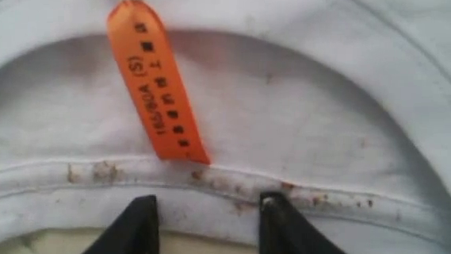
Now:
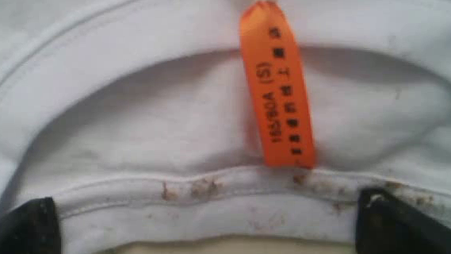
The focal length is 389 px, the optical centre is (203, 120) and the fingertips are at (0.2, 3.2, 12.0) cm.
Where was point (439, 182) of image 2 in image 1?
[333, 178]
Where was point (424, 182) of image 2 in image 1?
[318, 180]
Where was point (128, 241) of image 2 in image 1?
[39, 228]
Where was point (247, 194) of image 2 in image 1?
[150, 185]
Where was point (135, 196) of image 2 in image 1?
[44, 180]
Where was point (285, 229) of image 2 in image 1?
[189, 225]
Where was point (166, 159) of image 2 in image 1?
[70, 143]
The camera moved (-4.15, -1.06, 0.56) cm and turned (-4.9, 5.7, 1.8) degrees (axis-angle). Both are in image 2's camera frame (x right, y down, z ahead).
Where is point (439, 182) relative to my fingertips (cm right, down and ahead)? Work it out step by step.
Match in image 1: (333, 178)
Lens distortion: small
With the camera's turn undone = (333, 178) rotated by (4.9, -5.7, -1.8) degrees = (291, 140)
Disparity in x = 291 − 439 = -148 px
Pixels from centre = 291 − 203 = 88 px
Depth = (focal length × move right − pixels from centre × move ahead) ÷ disparity = (389 × (-4.15) − 88 × 0.56) ÷ (-148) = (-1614.35 − 49.28) ÷ (-148) = -1663.63 ÷ (-148) = 11.2 cm
Right of the camera = (x − centre x) × depth ÷ focal length = (439 − 203) × 11.2 ÷ 389 = 6.8 cm
Down from the camera = (y − centre y) × depth ÷ focal length = (182 − 120) × 11.2 ÷ 389 = 1.8 cm
Offset = (right, down, depth) − fingertips = (6.8, 1.8, 11.2) − (0.2, 3.2, 12.0) = (6.6, -1.4, -0.8) cm
Is that point where the fingertips would close? no
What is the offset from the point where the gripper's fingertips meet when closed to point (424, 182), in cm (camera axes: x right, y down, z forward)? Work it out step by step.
Match in image 1: (318, 180)
Lens distortion: small
With the camera's turn undone = (318, 180) rotated by (4.9, -5.7, -1.8) degrees = (277, 142)
Disparity in x = 277 − 424 = -147 px
Pixels from centre = 277 − 203 = 74 px
Depth = (focal length × move right − pixels from centre × move ahead) ÷ disparity = (389 × (-4.15) − 74 × 0.56) ÷ (-147) = (-1614.35 − 41.44) ÷ (-147) = -1655.79 ÷ (-147) = 11.3 cm
Right of the camera = (x − centre x) × depth ÷ focal length = (424 − 203) × 11.3 ÷ 389 = 6.4 cm
Down from the camera = (y − centre y) × depth ÷ focal length = (182 − 120) × 11.3 ÷ 389 = 1.8 cm
Offset = (right, down, depth) − fingertips = (6.4, 1.8, 11.3) − (0.2, 3.2, 12.0) = (6.2, -1.4, -0.7) cm
Is that point where the fingertips would close? no
